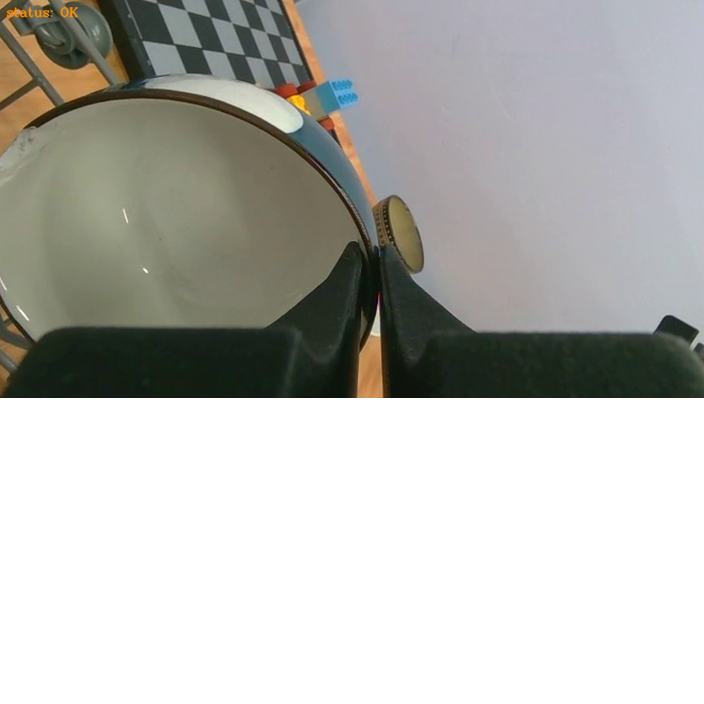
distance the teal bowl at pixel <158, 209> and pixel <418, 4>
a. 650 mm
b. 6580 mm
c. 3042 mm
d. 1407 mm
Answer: a
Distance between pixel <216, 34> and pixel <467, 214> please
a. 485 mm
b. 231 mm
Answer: a
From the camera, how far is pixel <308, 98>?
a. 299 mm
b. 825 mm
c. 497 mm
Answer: c
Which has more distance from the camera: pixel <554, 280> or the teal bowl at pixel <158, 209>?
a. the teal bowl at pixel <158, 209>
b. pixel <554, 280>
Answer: b
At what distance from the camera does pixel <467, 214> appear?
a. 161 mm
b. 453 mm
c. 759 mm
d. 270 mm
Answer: c
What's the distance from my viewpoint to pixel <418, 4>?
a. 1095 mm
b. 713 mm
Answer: b
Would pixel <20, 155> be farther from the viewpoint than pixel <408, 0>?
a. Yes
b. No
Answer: b
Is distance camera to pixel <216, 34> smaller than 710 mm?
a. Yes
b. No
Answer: a
